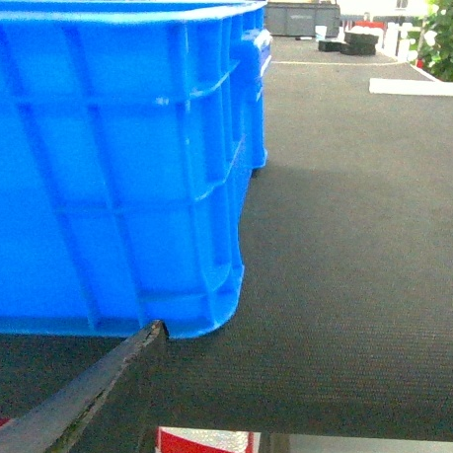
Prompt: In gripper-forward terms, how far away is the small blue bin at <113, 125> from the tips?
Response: Roughly 3.6 in.

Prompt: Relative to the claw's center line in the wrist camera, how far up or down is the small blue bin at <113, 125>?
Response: Up by 1.2 in.

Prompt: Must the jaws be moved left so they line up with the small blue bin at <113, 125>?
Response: Yes.

